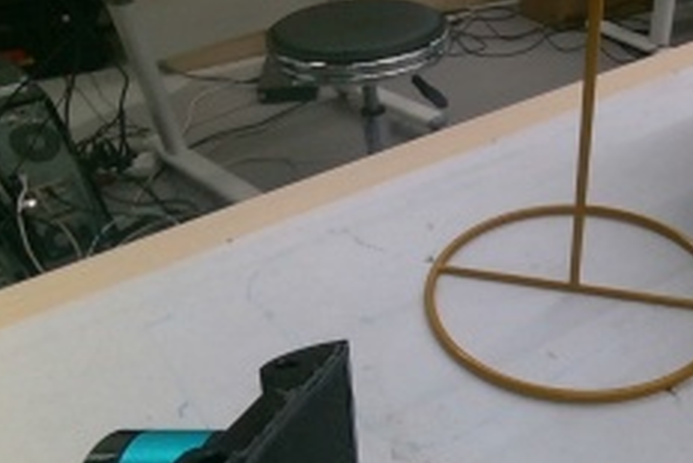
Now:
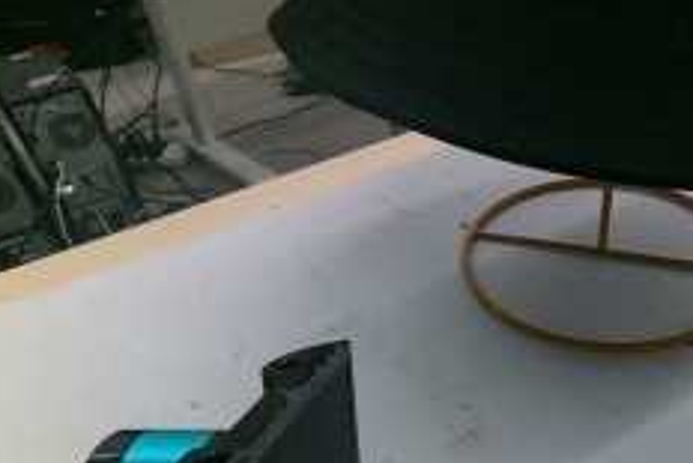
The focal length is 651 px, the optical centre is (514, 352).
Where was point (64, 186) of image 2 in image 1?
[26, 200]
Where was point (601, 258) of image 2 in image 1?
[573, 295]
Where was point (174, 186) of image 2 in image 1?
[144, 198]
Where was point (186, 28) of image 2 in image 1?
[154, 34]
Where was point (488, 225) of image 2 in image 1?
[453, 257]
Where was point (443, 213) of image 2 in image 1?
[407, 246]
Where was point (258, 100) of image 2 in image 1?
[231, 107]
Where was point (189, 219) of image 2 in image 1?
[145, 249]
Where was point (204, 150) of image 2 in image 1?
[175, 160]
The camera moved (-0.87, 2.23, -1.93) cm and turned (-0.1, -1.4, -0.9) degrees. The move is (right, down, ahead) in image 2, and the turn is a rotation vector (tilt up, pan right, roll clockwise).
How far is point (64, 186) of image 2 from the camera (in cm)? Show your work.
In image 1: (26, 200)
Lens distortion: small
With the camera's turn undone = (26, 200) rotated by (0.1, 1.4, 0.9) degrees = (53, 194)
Disparity in x = 53 - 64 = -11 px
Pixels from centre = 53 - 514 = -461 px
Depth = (focal length * move right - pixels from centre * move ahead) / disparity = (651 * (-0.87) - (-461) * (-1.93)) / (-11) = (-566.37 - 889.73) / (-11) = -1456.1 / (-11) = 132.4 cm
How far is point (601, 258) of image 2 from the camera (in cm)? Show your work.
In image 1: (573, 295)
Lens distortion: small
With the camera's turn undone = (573, 295) rotated by (0.1, 1.4, 0.9) degrees = (590, 295)
Disparity in y = 295 - 258 = 37 px
Pixels from centre = 295 - 352 = -57 px
Depth = (focal length * move down - pixels from centre * move ahead) / disparity = (651 * 2.23 - (-57) * (-1.93)) / 37 = (1451.73 - 110.01) / 37 = 1341.72 / 37 = 36.3 cm
